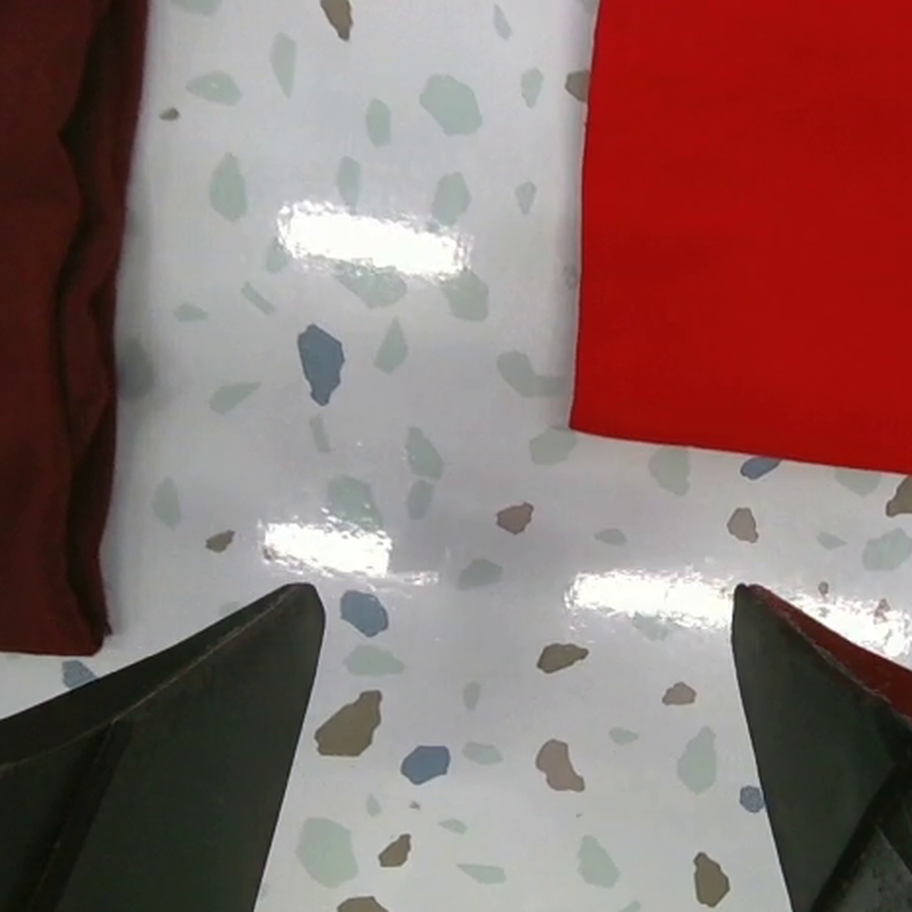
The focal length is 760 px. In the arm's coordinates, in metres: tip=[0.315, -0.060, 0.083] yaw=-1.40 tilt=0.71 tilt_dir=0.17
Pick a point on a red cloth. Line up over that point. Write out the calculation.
Red cloth: at (879, 223)
Going straight down, the gripper lands at: (532, 525)
Error right in the image ≈ 0.096 m
Error up in the image ≈ 0.085 m
Image right, in the arm's axes = (cos(yaw), sin(yaw)) = (cos(-1.40), sin(-1.40)) = (0.170, -0.985)
Image up, in the arm's axes = (-sin(yaw), cos(yaw)) = (0.985, 0.170)
Move = error right · image right + error up · image up = 0.096 · (0.170, -0.985) + 0.085 · (0.985, 0.170) = (0.100, -0.080) m
New position = tip + move = (0.315, -0.060) + (0.100, -0.080) = (0.415, -0.140) m
Length of the move = √(0.100² + (-0.080)²) = 0.128 m
Lined up before the move (within 0.02 m)? 0.128 ≥ 0.02, so no
